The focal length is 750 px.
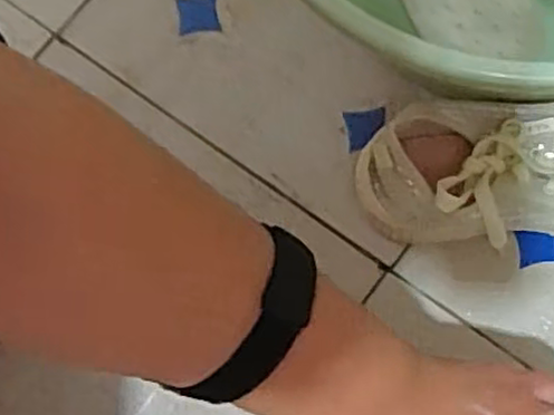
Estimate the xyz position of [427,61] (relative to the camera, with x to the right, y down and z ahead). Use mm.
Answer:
(80, -77, 395)

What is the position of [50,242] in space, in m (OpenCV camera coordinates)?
(-0.068, 0.012, 0.263)

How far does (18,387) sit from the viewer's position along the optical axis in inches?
21.62

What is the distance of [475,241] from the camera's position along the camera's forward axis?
1.653ft

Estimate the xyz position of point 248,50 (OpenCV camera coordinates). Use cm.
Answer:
(-1.6, -11.4, 58.0)

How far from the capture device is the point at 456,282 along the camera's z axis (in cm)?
50.2

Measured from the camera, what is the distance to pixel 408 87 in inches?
21.27

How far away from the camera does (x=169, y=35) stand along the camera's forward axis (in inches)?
23.43

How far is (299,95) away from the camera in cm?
56.3

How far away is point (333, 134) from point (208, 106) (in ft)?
0.303

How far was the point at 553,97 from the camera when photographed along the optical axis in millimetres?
478

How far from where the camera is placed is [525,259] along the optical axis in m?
0.494

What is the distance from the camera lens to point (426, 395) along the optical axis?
35.3 centimetres
